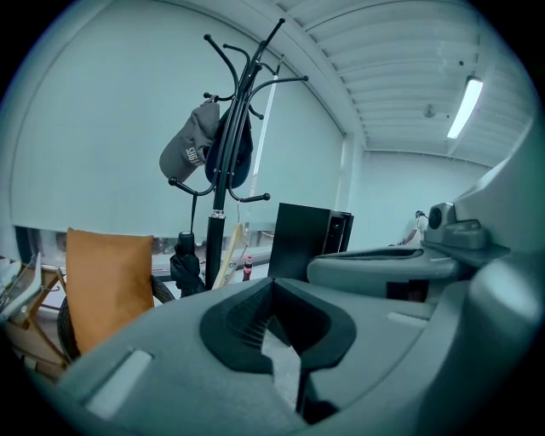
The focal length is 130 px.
Subtracting the depth of point column 313, row 244 from that of point column 279, row 134 gives 0.36 m.
Measured from the camera, point column 319, row 263 is 0.09 m away.
Of point column 376, row 150 and point column 230, row 170, the one farther from the camera is point column 376, row 150.
From where the picture was taken, point column 269, row 211 is about 1.13 m away.
Seen from the camera, point column 353, row 233 lies at a depth of 2.81 m.
Between point column 376, row 150 and point column 313, row 244, the distance is 3.37 m.
